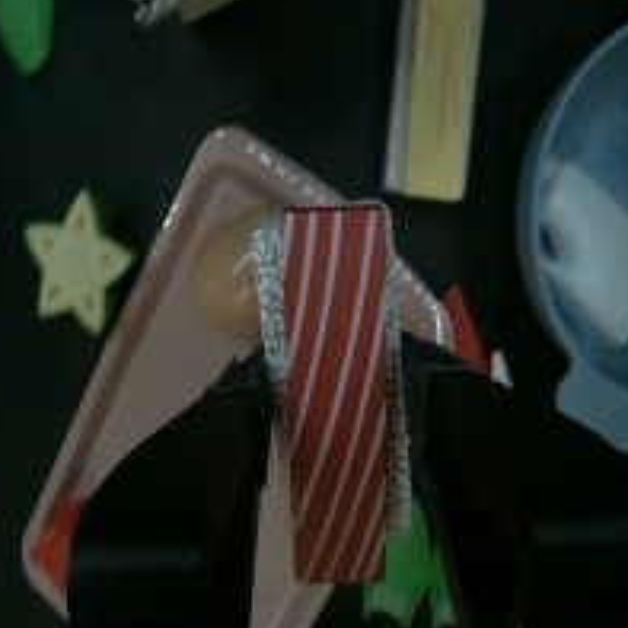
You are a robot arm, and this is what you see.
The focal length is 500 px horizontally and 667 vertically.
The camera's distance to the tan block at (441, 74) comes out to 0.218 meters.
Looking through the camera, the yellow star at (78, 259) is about 0.238 meters away.
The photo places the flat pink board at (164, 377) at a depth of 0.269 meters.
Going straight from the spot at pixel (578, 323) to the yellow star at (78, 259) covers 0.238 meters.
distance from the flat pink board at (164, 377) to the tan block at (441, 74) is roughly 0.179 meters
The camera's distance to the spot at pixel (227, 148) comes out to 0.248 meters.
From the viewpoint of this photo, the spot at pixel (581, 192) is 0.225 meters away.
